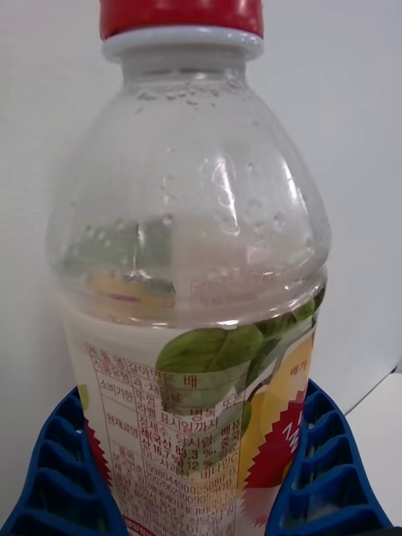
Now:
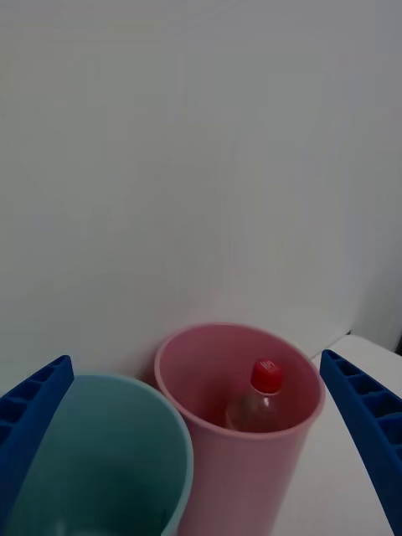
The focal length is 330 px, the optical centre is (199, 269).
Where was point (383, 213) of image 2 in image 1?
out of view
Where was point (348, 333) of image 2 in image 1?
[392, 371]
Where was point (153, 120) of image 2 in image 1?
out of view
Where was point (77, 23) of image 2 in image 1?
out of view
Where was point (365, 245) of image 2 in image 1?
out of view
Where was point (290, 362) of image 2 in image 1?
out of view
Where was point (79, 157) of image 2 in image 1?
out of view
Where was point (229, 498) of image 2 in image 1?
out of view
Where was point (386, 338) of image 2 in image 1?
out of view
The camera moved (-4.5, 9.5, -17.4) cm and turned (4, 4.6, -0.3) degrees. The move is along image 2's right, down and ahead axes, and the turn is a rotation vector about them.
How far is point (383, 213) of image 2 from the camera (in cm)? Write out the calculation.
Match in image 1: out of view, so can't triangulate
Estimated depth ≈ 71.1 cm
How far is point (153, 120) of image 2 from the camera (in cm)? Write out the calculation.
Match in image 1: out of view, so can't triangulate
Estimated depth ≈ 27.0 cm
